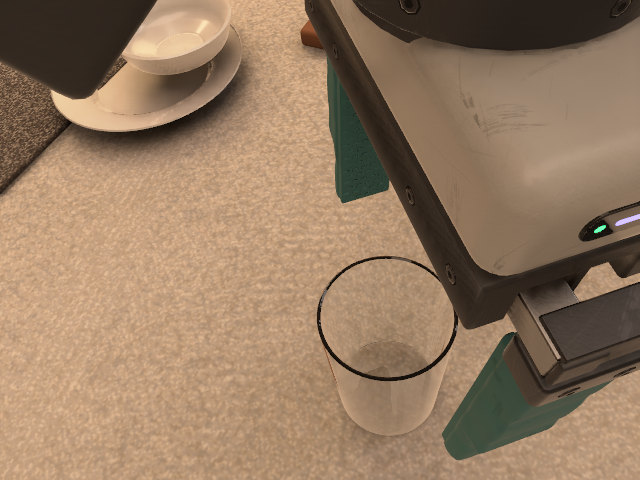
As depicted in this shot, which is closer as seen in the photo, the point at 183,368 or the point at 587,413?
the point at 587,413

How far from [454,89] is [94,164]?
45.0 centimetres

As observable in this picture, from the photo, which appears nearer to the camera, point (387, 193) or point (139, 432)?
point (139, 432)

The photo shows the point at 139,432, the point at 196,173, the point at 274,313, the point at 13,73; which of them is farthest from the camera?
the point at 13,73

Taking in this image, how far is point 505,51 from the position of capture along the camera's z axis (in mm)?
91

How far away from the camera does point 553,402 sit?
12.9 centimetres

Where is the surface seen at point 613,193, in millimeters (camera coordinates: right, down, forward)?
(43, -7, 82)

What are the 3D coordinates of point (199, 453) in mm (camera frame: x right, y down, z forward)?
(-71, 125, 330)

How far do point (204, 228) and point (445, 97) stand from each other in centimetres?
35.5

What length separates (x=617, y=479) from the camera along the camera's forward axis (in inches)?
11.77

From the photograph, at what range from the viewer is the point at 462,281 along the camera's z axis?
0.356 ft

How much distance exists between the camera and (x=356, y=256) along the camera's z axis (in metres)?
0.399

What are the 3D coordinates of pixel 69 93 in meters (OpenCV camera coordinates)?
(-0.030, -0.018, 0.068)

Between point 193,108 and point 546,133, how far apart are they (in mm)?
432

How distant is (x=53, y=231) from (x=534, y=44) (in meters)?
0.431

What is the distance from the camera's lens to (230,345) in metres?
0.369

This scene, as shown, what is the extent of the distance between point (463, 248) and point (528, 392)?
36 mm

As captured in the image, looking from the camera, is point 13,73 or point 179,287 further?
point 13,73

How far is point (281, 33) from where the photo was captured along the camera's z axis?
22.26 inches

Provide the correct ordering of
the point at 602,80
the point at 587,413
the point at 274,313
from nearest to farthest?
the point at 602,80, the point at 587,413, the point at 274,313

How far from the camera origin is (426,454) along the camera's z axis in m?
0.316

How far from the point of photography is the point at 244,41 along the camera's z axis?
0.564 meters
